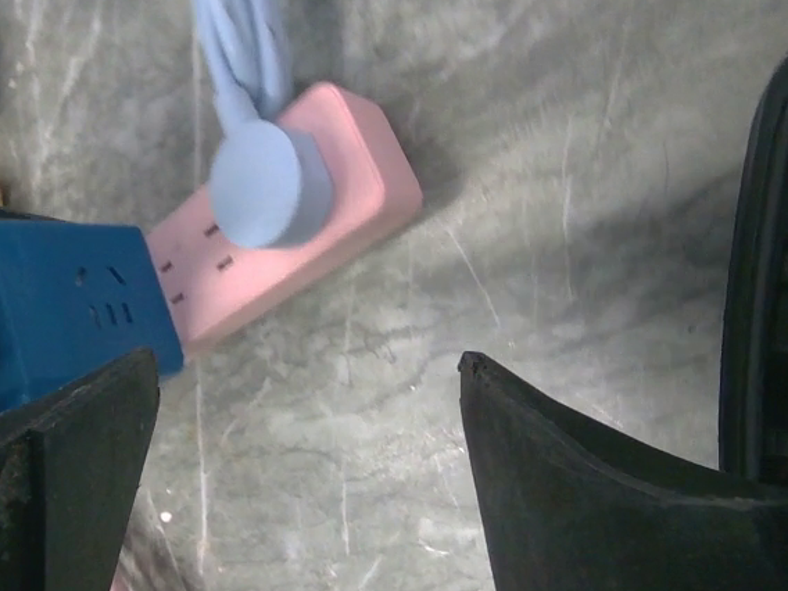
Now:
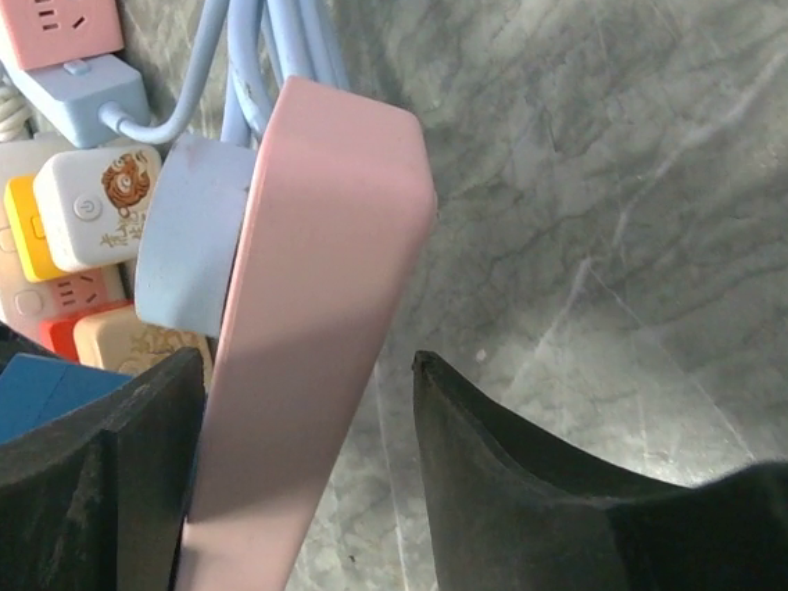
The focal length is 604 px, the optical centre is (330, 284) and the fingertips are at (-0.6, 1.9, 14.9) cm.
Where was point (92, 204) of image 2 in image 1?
out of view
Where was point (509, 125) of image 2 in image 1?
[345, 30]
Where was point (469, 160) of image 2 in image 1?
[309, 53]
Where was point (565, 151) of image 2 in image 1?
[381, 55]
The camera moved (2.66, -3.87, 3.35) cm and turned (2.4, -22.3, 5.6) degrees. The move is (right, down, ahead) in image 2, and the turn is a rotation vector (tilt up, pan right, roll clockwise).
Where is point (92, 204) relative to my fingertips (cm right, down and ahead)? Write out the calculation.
In image 1: out of view, so can't triangulate
Estimated depth: about 29.2 cm
Right of the camera = (x - centre x) * depth / focal length = (92 - 330) * 29.2 / 604 = -11.5 cm
Down from the camera = (y - centre y) * depth / focal length = (204 - 284) * 29.2 / 604 = -3.9 cm
Offset = (right, down, depth) - fingertips = (-11.5, -3.9, 29.2) - (-0.6, 1.9, 14.9) = (-10.9, -5.8, 14.3) cm
Between the fingers? no
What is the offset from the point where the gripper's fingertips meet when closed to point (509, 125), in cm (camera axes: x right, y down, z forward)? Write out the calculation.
In image 1: (345, 30)
Lens distortion: small
Without the rotation = (345, 30) rotated by (-2.4, 22.3, -5.6) degrees = (566, 28)
Shift in y = 28 - 125 = -97 px
Pixels from centre = 28 - 284 = -256 px
Depth = (focal length * move down - pixels from centre * move ahead) / shift = (604 * (-3.87) - (-256) * 3.35) / (-97) = (-2337.48 - (-857.6)) / (-97) = -1479.88 / (-97) = 15.3 cm
Right of the camera = (x - centre x) * depth / focal length = (509 - 330) * 15.3 / 604 = 4.5 cm
Down from the camera = (y - centre y) * depth / focal length = (125 - 284) * 15.3 / 604 = -4.0 cm
Offset = (right, down, depth) - fingertips = (4.5, -4.0, 15.3) - (-0.6, 1.9, 14.9) = (5.1, -5.9, 0.4) cm
Between the fingers? no
